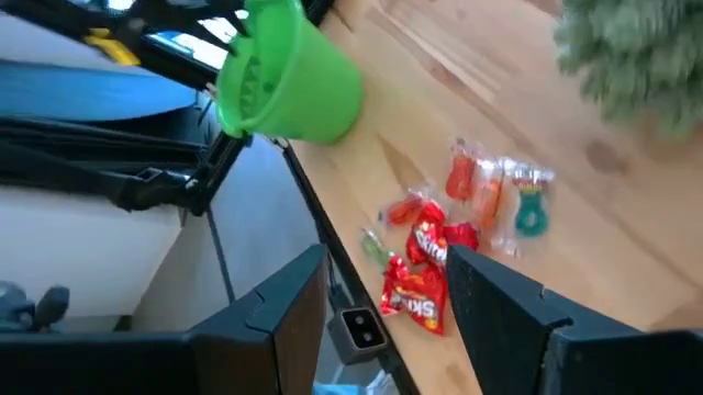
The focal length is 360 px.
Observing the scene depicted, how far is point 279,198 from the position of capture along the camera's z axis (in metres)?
2.02

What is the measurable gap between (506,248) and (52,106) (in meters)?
3.00

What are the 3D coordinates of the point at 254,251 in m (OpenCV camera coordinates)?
(-0.626, 0.327, 2.119)

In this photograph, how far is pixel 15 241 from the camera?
242.4 cm

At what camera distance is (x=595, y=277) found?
25.5 cm

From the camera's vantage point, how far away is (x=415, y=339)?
345 mm

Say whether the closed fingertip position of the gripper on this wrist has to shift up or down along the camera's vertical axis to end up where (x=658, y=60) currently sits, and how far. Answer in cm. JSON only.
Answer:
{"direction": "up", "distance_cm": 8.1}

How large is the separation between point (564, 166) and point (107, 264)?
348.6 cm

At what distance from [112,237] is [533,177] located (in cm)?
324.3

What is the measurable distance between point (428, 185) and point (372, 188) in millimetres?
77

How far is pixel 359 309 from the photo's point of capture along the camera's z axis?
1.196ft

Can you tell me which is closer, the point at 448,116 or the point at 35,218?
the point at 448,116

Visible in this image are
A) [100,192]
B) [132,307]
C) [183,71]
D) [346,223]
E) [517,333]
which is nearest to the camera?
[517,333]

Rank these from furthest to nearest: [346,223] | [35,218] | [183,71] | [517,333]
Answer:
[35,218] > [183,71] > [346,223] > [517,333]

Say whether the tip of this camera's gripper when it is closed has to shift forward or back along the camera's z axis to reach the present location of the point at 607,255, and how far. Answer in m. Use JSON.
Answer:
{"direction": "forward", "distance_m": 0.143}

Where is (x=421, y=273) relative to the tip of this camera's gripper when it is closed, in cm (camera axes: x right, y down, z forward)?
(4.8, 5.4, 22.5)

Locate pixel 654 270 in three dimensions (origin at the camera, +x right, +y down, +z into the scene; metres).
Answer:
(0.196, 0.049, 0.234)

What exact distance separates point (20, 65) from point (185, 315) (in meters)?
2.05

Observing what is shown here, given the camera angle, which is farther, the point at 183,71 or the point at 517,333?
the point at 183,71

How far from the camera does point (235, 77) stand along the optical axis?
455 millimetres

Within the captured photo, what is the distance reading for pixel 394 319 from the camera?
36.5 cm

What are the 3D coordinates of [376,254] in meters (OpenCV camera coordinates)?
(0.019, 0.063, 0.395)

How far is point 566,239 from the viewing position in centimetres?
27.2

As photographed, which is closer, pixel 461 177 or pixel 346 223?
pixel 461 177

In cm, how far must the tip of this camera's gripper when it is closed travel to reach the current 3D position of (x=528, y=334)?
5.0

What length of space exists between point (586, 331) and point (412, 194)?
0.32 meters

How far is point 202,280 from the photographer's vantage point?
8.244 ft
